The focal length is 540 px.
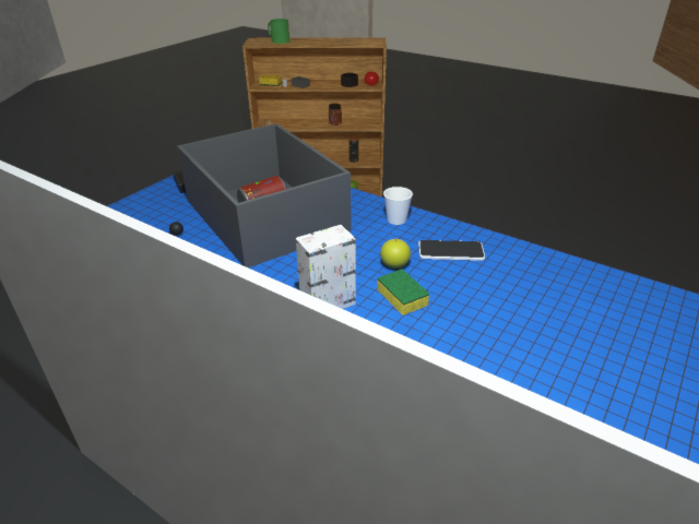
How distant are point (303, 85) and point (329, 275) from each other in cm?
194.5

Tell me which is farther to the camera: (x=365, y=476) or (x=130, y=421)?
(x=130, y=421)

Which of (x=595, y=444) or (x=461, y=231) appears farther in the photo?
(x=461, y=231)

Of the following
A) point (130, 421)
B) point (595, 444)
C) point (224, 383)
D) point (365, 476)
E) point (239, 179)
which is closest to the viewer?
point (595, 444)

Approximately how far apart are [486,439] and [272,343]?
1.066ft

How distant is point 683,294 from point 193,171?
1197mm

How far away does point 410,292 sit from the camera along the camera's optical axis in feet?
3.81

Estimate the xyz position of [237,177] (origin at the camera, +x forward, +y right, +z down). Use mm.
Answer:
(1609, -331, -250)

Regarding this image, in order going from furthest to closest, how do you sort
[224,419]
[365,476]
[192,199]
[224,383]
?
[192,199], [224,419], [224,383], [365,476]

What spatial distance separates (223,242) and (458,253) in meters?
0.59

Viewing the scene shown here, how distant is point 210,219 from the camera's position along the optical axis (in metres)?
1.42

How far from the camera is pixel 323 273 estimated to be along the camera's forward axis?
1090 mm

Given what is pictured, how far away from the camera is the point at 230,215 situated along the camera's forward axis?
4.110 feet

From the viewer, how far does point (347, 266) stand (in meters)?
1.11

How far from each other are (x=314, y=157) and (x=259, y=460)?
783 mm

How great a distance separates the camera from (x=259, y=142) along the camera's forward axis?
5.227 feet

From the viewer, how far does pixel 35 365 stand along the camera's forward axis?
6.907 ft

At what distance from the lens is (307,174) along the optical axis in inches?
59.62

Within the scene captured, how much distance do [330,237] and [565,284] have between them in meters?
0.56

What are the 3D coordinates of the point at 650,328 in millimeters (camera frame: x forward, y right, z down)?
(1113, 615, 135)

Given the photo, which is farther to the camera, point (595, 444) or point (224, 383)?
point (224, 383)

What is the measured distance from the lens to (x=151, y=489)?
1520 mm

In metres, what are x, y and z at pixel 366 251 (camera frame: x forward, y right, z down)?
(1.350, 0.042, -0.026)
